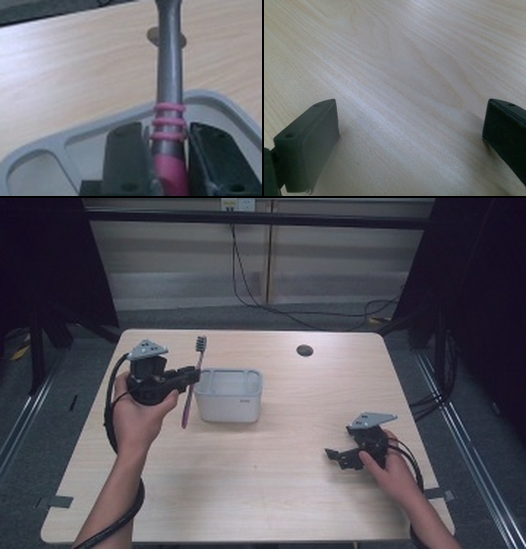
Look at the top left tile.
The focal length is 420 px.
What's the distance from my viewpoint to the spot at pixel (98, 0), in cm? About 189.9cm.
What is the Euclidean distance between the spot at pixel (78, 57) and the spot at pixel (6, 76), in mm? Approximately 81mm.
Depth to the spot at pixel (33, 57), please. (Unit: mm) That's 447mm.
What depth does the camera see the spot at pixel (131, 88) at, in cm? Depth: 43.5cm.
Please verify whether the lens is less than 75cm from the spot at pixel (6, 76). Yes
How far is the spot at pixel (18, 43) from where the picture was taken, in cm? Roughly 46.1cm from the viewpoint.
